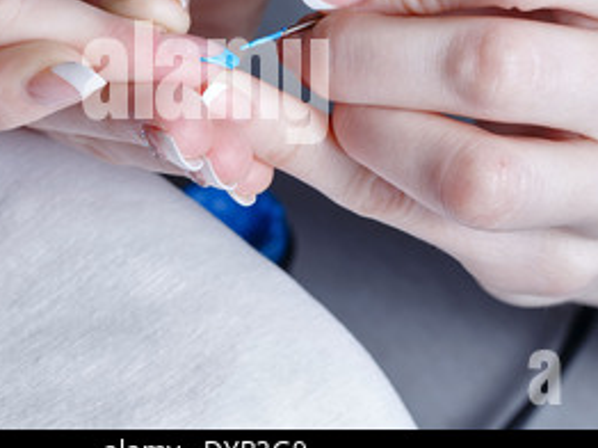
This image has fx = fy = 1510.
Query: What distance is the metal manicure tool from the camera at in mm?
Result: 278
